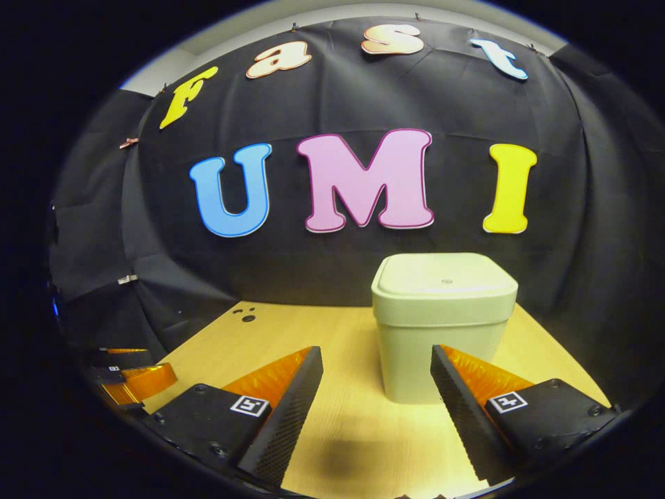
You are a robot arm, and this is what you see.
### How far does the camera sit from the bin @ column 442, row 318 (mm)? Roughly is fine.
225 millimetres.

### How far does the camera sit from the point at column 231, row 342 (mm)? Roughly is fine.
602 millimetres.

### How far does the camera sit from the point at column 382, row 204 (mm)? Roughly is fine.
555 millimetres.

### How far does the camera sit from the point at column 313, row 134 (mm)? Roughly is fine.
518 millimetres.

